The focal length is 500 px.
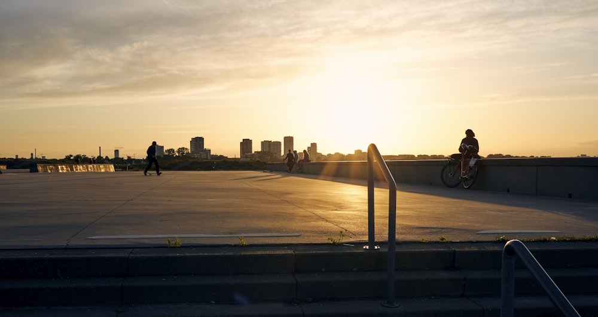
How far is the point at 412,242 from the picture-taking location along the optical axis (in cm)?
527

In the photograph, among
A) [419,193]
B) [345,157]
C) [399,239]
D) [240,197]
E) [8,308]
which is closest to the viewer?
[8,308]

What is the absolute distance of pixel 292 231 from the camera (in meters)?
5.98

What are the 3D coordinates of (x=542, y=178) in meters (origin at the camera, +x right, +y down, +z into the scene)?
(5.79, 0.48, 11.86)

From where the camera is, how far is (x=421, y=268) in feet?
16.0

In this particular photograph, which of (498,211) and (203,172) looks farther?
(203,172)

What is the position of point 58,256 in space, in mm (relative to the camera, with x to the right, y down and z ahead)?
(-2149, 878, 4469)

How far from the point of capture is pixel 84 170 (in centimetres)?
4244

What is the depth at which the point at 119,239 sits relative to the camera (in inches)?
207

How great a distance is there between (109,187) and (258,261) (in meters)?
11.3

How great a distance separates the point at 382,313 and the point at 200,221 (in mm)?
3398

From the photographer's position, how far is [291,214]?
7.83 meters

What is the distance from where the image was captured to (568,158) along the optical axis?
1102 centimetres

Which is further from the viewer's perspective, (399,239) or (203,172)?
(203,172)

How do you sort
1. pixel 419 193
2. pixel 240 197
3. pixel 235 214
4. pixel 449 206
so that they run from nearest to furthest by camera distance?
pixel 235 214
pixel 449 206
pixel 240 197
pixel 419 193

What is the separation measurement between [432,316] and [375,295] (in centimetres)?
54

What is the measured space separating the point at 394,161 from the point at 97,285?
18.0m

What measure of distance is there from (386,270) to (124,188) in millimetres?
11061

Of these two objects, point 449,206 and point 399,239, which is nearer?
point 399,239

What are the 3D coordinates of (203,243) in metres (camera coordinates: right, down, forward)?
(-0.98, 0.87, 5.09)

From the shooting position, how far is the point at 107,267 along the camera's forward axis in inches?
176

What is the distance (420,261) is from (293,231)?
1.71m

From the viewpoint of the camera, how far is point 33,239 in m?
5.25
